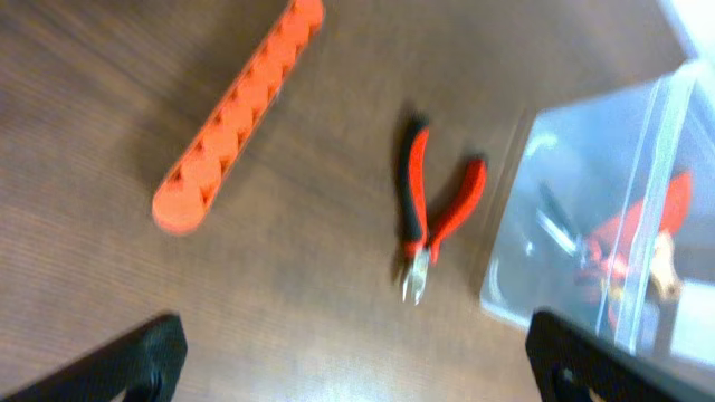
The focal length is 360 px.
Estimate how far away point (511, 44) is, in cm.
27.8
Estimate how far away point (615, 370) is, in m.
0.06
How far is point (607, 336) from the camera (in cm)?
17.3
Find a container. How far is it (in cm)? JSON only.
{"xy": [623, 256], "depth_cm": 18.1}
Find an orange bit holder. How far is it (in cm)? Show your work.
Position in the image: (187, 191)
Edges: (220, 100), (257, 125)
Size in the image = sqrt((257 - 220)^2 + (125 - 100)^2) = 45 px
Actual size: about 1.8 cm
Distance from the camera = focal length * actual size / size in the image = 360 * 1.8 / 45 = 14.4 cm
